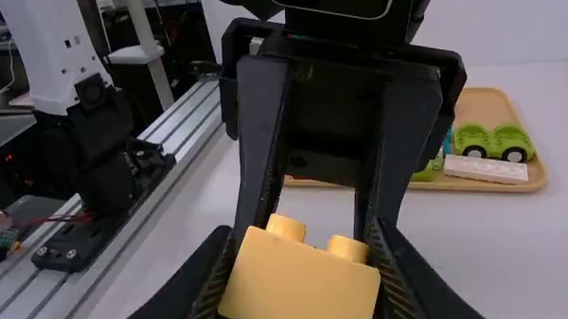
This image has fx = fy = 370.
teleop check: sideways distance from claw to the block seen at (289, 284)?

Left: 4 mm

Depth estimate for the block seen at (289, 284), please.
[A] 18 mm [B] 79 mm [C] 38 mm [D] 165 mm

[B]

